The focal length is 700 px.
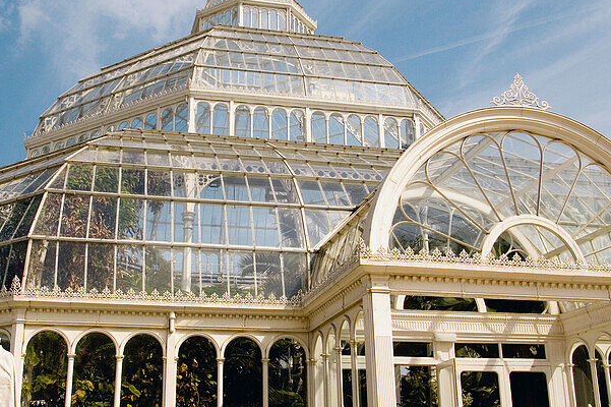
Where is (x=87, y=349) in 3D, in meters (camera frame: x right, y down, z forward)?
(-4.96, 3.32, 15.58)

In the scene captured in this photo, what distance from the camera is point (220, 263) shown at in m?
16.7

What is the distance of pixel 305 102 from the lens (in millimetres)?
26679

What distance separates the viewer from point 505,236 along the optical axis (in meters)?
16.6

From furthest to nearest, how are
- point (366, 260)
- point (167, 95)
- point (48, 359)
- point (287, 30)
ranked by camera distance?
point (287, 30) > point (167, 95) > point (48, 359) > point (366, 260)

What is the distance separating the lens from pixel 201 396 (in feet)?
52.0

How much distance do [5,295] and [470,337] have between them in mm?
10823

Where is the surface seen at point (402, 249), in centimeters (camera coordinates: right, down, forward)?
(185, 89, 1363)

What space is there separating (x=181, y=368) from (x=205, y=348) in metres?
0.74

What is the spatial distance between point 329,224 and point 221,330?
403 centimetres

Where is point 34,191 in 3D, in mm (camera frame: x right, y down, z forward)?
(-6808, -298, 17122)

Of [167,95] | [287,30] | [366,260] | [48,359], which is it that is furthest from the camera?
[287,30]

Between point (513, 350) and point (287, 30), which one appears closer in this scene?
point (513, 350)

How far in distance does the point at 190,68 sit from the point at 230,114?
2614mm

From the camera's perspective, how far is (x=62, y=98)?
31357 millimetres

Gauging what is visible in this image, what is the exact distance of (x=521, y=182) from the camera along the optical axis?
15.8 metres

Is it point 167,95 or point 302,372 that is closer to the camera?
point 302,372

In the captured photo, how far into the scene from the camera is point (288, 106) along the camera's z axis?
26632 millimetres

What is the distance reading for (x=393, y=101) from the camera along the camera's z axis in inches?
1105

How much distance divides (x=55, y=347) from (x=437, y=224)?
882 cm

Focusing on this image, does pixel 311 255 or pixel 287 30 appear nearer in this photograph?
pixel 311 255

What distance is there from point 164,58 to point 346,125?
28.8ft

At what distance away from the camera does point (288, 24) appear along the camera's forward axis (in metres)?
35.8
